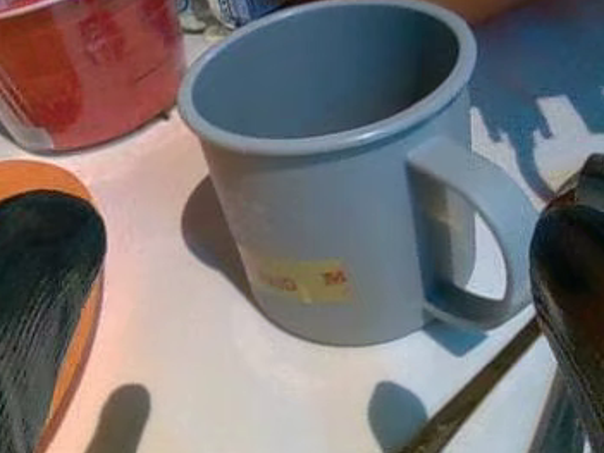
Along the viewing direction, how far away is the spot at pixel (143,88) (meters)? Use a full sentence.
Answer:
Relative to the camera, the spot at pixel (143,88) sits at a depth of 0.330 m.
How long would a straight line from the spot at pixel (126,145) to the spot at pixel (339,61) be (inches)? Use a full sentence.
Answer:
In the real scene, the spot at pixel (126,145) and the spot at pixel (339,61) are separated by 5.6 in, point to point.
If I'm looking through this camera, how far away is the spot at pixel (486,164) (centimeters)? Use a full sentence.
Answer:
The range from the camera to the spot at pixel (486,164) is 16.2 cm.
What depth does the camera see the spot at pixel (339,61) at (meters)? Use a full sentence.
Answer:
The estimated depth of the spot at pixel (339,61) from the camera is 0.227 m.
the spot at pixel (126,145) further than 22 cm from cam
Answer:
yes
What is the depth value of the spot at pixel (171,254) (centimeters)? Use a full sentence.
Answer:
The distance from the camera to the spot at pixel (171,254) is 25.9 cm.
